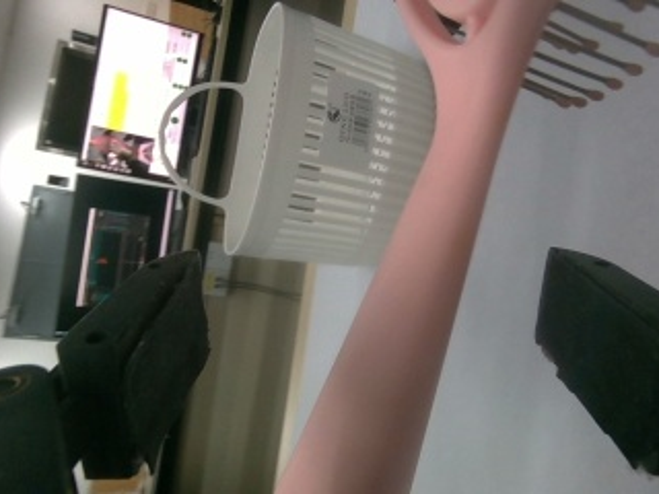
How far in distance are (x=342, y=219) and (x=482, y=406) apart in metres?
0.120

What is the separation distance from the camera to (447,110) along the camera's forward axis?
83 millimetres

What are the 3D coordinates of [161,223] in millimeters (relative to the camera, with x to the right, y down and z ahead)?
(-644, -91, 1710)

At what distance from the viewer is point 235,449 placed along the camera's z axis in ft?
4.828

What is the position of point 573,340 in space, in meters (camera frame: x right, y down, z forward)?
(0.049, 0.019, 0.089)

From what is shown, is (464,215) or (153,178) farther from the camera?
(153,178)

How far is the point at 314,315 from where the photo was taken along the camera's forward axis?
0.408 meters

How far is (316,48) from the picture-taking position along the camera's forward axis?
23.7 cm

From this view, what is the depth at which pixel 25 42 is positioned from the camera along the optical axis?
3772 mm

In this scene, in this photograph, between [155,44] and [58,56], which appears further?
[58,56]

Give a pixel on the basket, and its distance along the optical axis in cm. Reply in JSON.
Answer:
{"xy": [334, 155], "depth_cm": 23.7}

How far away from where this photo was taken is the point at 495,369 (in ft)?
0.640

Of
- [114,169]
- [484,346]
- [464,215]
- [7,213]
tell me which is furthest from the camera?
[7,213]

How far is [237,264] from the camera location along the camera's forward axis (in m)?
1.456

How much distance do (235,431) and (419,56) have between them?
4.696 feet

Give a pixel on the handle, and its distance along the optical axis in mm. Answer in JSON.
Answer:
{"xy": [406, 256], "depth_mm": 84}

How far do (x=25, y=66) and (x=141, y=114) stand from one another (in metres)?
3.048

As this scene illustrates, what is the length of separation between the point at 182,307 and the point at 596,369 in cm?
7.7

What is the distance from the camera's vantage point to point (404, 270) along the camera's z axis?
3.31 inches
